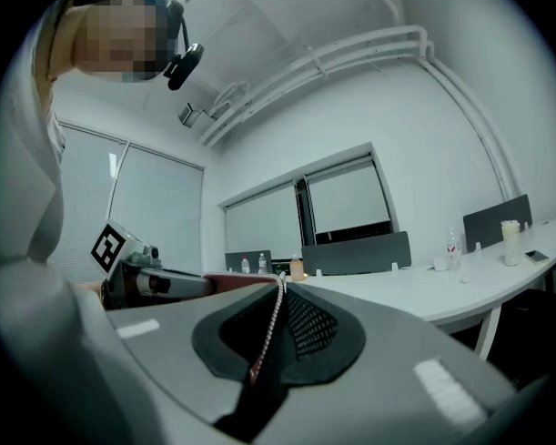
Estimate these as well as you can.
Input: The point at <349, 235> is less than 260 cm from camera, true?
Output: yes
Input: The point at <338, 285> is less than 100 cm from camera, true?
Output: yes
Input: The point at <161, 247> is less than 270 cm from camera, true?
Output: yes
